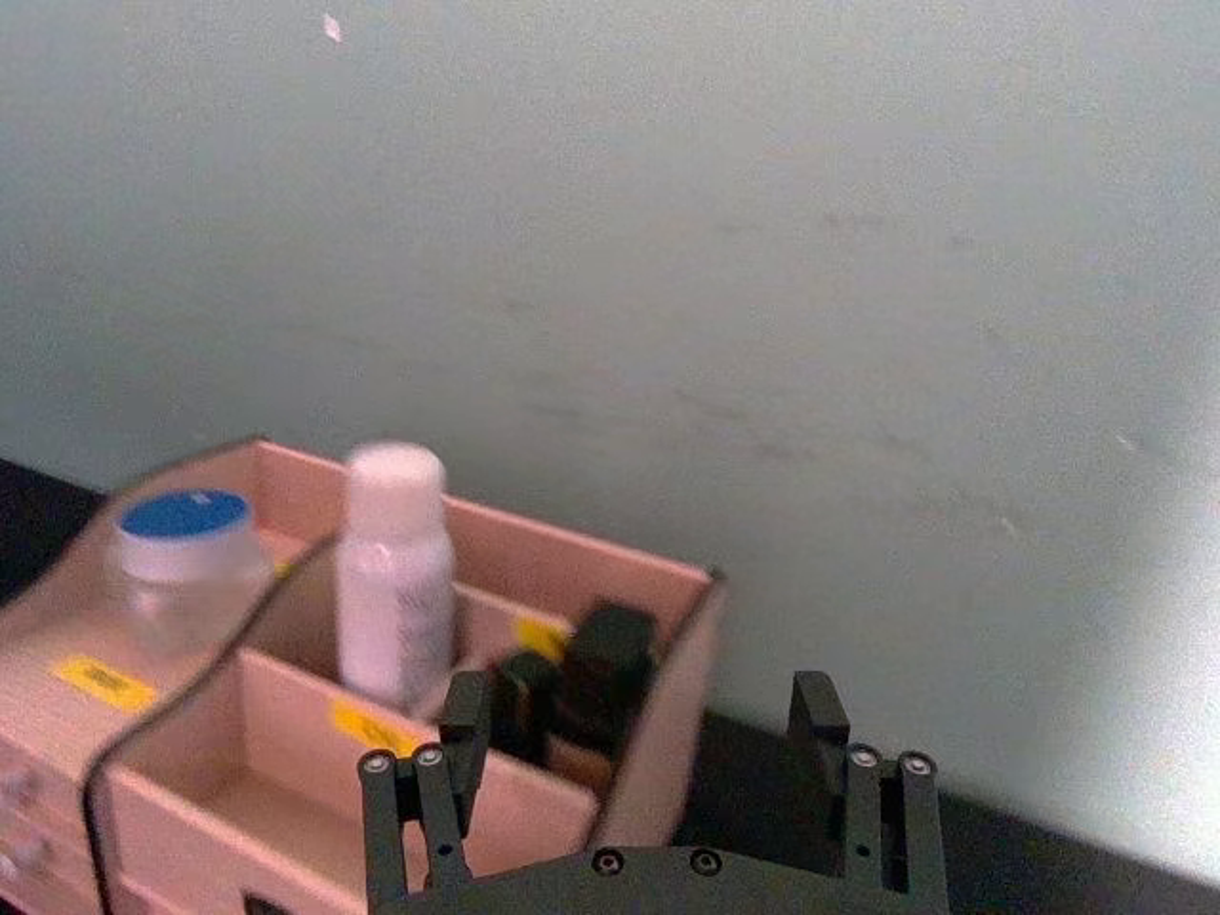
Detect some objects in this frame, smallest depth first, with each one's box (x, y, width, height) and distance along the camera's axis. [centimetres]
- white bottle: [336, 442, 118, 267]; 27.2 cm
- clear jar with blue lid: [112, 488, 161, 168]; 31.3 cm

